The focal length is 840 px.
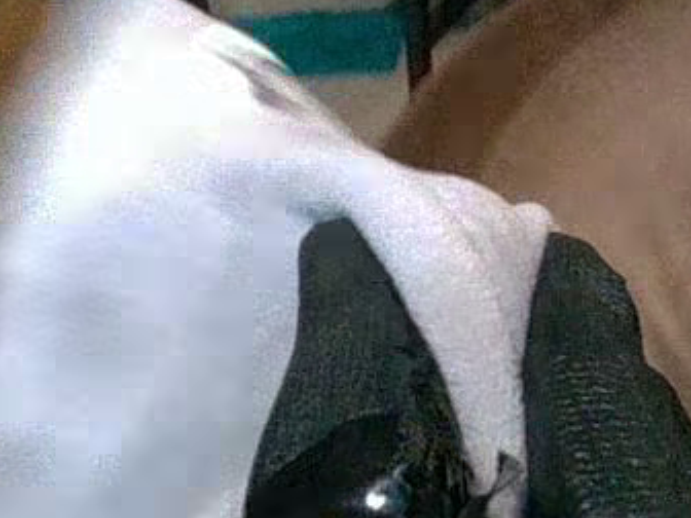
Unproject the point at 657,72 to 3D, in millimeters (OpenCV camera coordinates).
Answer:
(189, -112, 493)

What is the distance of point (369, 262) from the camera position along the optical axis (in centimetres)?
7.5

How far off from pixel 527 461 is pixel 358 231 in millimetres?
26

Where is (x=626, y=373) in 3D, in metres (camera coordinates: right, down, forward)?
(0.022, 0.009, 0.066)

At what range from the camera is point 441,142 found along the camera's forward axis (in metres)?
0.496

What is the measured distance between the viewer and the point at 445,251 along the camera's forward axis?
2.82 inches

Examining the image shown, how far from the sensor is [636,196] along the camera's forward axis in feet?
1.590

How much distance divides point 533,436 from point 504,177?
42.0 centimetres

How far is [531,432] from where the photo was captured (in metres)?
0.065

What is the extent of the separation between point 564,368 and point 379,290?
0.016m

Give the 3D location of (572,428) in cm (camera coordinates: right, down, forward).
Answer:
(1.7, 1.2, 6.2)

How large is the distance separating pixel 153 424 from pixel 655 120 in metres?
0.439

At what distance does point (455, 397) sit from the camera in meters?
0.066

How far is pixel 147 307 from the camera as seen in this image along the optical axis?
0.389ft

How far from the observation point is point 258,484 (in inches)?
2.53

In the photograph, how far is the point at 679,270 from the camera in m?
0.501
